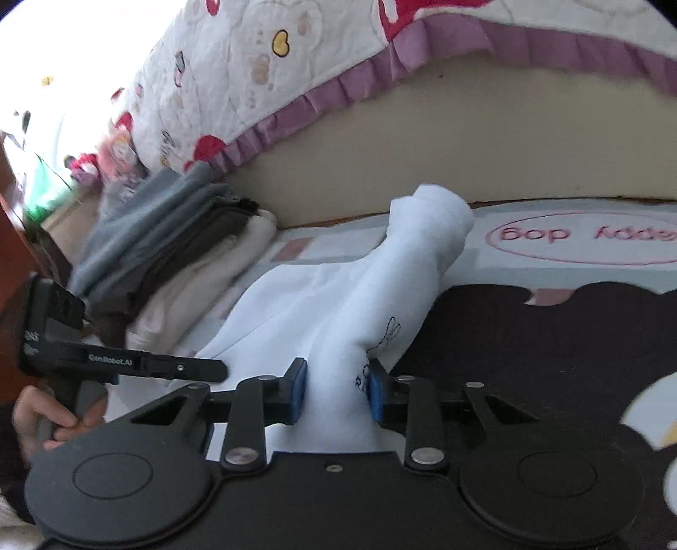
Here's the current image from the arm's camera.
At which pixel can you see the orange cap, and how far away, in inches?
orange cap not found

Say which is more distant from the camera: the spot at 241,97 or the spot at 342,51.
the spot at 241,97

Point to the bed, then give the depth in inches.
423,157, 15.2 inches

